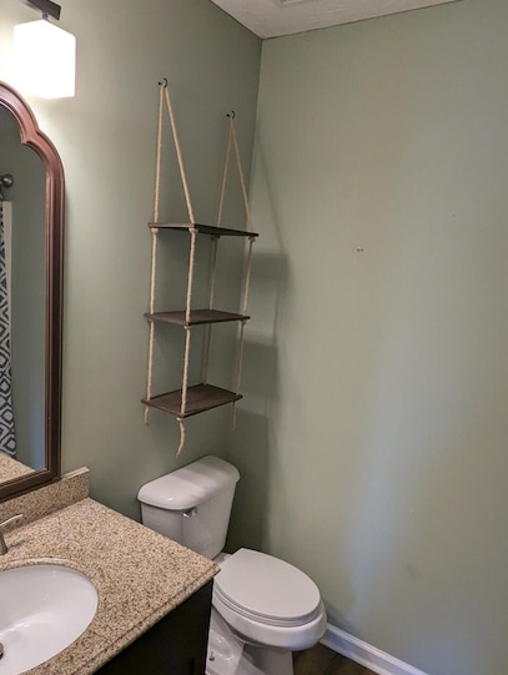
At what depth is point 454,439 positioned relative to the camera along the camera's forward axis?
1.78 metres

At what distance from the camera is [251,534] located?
2261 millimetres

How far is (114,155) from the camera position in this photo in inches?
57.5

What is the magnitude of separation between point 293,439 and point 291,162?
3.63ft

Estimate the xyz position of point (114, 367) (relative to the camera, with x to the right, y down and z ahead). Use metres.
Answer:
(-0.46, 0.10, 1.58)

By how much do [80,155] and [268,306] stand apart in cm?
98

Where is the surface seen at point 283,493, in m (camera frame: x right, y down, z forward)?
(0.12, 0.68, 2.15)

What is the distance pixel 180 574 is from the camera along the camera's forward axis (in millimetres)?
1203

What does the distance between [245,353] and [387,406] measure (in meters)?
0.62

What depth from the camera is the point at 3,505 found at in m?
1.25

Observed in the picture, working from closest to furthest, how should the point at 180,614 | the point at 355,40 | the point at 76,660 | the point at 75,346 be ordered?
the point at 76,660
the point at 180,614
the point at 75,346
the point at 355,40

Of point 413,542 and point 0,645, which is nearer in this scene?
point 0,645

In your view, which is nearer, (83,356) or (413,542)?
(83,356)

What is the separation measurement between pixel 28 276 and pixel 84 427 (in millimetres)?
507

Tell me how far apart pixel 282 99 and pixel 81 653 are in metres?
1.92

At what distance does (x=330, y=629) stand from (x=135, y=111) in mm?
2122

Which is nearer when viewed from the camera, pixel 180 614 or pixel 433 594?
pixel 180 614

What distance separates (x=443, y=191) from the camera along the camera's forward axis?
68.7 inches

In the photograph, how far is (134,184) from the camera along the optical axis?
1542mm

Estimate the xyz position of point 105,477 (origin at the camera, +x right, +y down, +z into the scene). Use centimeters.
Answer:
(-50, 47, 161)

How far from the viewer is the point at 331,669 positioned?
6.51 feet

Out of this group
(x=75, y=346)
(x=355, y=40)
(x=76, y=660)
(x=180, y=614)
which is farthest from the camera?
(x=355, y=40)

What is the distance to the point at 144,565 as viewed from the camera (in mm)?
1217
